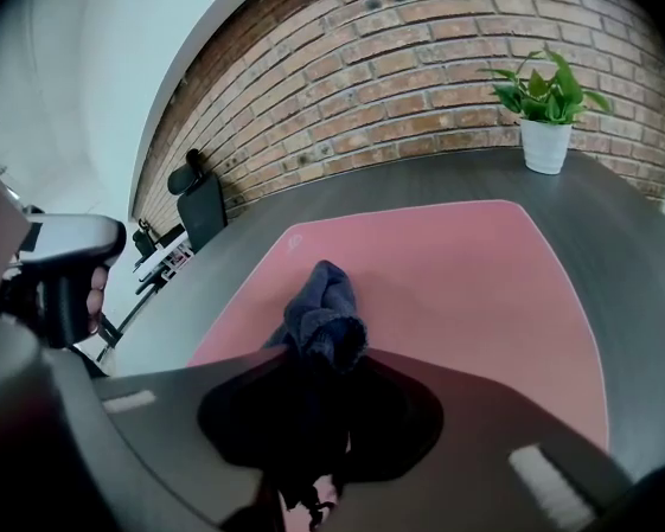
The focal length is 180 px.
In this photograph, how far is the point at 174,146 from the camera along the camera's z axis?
0.70 m

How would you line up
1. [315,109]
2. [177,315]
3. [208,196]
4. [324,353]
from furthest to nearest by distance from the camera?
1. [208,196]
2. [315,109]
3. [177,315]
4. [324,353]

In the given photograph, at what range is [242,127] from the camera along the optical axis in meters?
0.54

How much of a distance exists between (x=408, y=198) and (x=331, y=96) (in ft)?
1.33

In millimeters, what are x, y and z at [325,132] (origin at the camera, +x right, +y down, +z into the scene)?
(-19, -419, 475)

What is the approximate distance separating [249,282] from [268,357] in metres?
0.22

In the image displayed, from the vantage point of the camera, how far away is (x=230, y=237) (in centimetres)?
49.4

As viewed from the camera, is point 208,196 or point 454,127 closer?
point 454,127

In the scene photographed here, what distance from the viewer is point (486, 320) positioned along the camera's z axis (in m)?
0.11

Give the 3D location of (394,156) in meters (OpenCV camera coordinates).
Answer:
(0.186, -0.321, 0.463)

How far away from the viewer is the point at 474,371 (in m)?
0.10

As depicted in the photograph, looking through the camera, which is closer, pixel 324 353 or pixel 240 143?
pixel 324 353

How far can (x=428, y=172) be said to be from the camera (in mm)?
337

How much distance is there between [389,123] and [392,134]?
0.03 m

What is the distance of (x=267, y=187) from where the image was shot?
0.72 meters

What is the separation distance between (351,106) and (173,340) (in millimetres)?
685

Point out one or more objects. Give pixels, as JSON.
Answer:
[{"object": "cloth", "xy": [325, 311]}]

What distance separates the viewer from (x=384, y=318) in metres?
0.15
